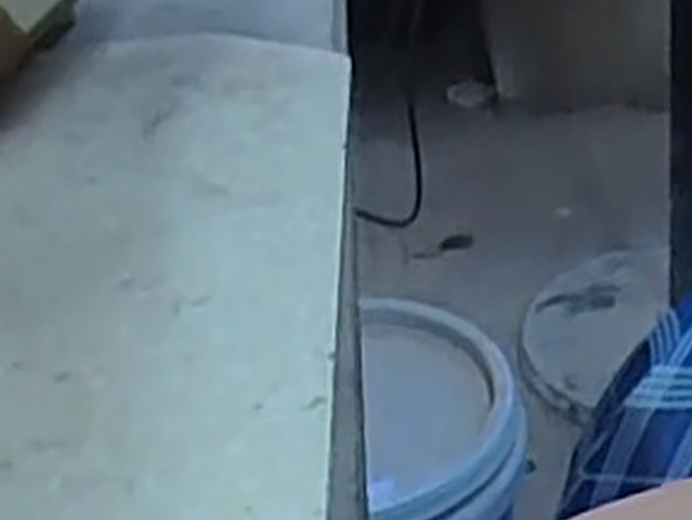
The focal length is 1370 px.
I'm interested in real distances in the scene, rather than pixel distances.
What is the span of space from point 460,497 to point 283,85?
36.6 centimetres

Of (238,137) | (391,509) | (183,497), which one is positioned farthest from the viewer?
(391,509)

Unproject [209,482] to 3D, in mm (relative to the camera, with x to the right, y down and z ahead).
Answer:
(-59, 96, 598)

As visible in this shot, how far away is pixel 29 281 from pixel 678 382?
1.549 ft

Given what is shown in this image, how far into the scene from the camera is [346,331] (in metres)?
0.72

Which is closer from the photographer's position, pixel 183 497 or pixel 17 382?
pixel 183 497

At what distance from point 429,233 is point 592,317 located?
0.36 meters

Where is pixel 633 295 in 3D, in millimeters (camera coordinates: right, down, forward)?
(377, 47, 1792)

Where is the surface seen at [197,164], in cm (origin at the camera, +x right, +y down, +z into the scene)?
(-9.1, -5.9, 83.9)

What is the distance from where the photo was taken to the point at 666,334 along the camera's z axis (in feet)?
3.75

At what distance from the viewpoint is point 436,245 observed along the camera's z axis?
79.89 inches

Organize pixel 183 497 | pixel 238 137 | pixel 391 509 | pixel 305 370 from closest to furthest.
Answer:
1. pixel 183 497
2. pixel 305 370
3. pixel 238 137
4. pixel 391 509

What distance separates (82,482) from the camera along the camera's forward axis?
61.2 centimetres

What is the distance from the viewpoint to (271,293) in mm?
711

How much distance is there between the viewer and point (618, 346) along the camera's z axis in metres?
1.78

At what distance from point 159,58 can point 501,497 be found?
436 mm

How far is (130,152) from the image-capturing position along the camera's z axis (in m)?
0.84

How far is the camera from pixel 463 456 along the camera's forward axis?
1.08 metres

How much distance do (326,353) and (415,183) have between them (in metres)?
1.48

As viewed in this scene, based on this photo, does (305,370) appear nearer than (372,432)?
Yes

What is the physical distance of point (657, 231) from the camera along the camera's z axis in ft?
6.64

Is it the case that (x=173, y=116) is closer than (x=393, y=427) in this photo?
Yes

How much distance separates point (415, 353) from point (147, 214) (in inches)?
17.19
